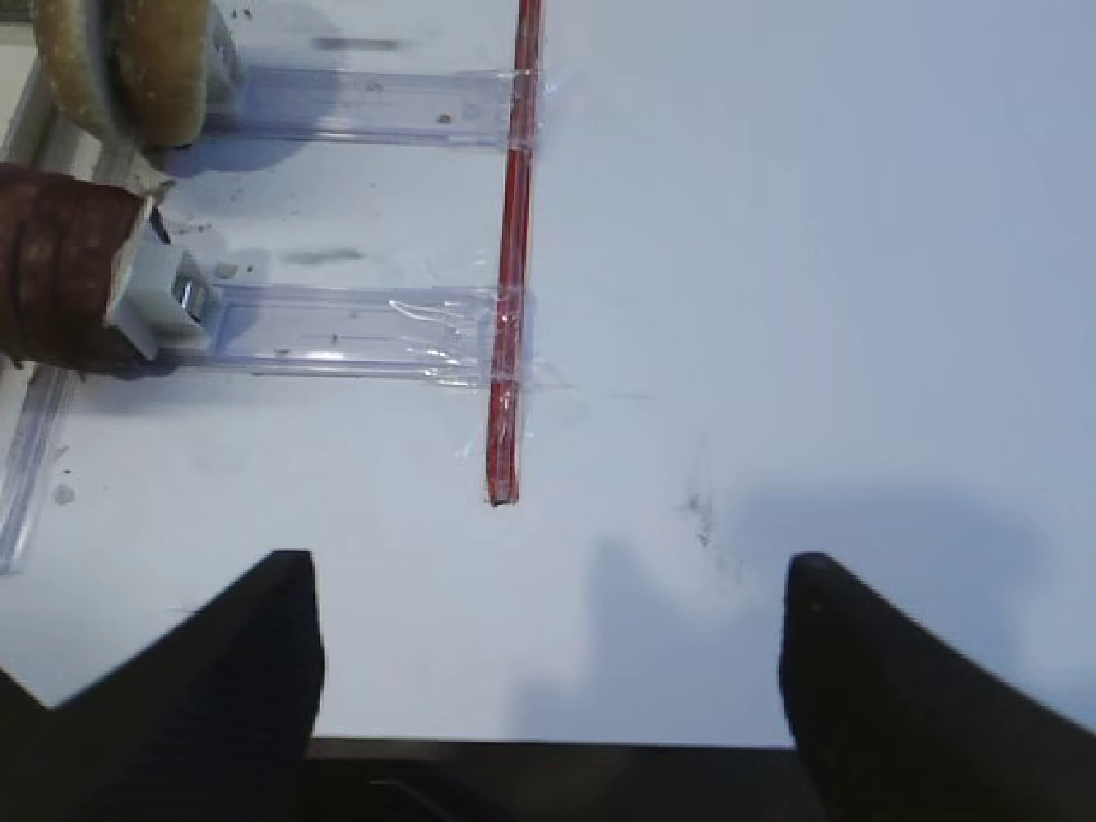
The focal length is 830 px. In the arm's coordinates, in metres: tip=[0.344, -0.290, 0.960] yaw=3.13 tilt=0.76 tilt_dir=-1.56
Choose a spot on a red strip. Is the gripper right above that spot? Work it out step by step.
Red strip: at (504, 418)
Going straight down, the gripper lands at: (557, 677)
Gap right in the picture ≈ -0.020 m
Gap up in the picture ≈ 0.089 m
Picture right, in the arm's axes = (cos(yaw), sin(yaw)) = (cos(3.13), sin(3.13)) = (-1.000, 0.012)
Picture up, in the arm's axes = (-sin(yaw), cos(yaw)) = (-0.012, -1.000)
Move = gap right * picture right + gap up * picture up = -0.020 * (-1.000, 0.012) + 0.089 * (-0.012, -1.000) = (0.019, -0.089) m
Goal = tip + move = (0.344, -0.290) + (0.019, -0.089) = (0.363, -0.379) m
Length of the move = sqrt(0.019^2 + (-0.089)^2) = 0.091 m
Lined up (within 0.02 m)? 0.091 >= 0.02, so no
